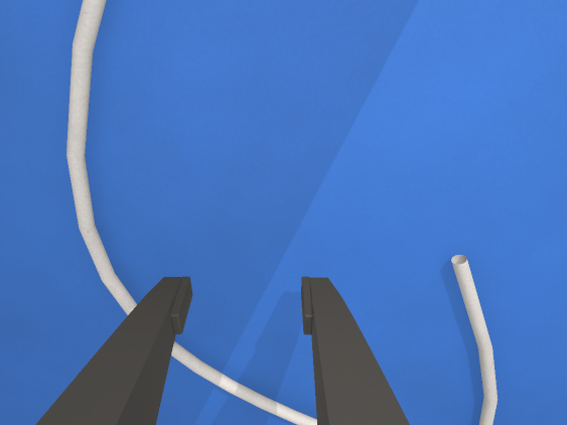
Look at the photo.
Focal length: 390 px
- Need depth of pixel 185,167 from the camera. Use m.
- 0.107 meters
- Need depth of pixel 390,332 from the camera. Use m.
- 0.135 meters
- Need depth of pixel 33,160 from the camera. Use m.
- 0.107 meters
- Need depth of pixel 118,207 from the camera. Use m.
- 0.114 meters
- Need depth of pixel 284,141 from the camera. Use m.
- 0.103 meters
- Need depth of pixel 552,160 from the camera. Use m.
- 0.103 meters
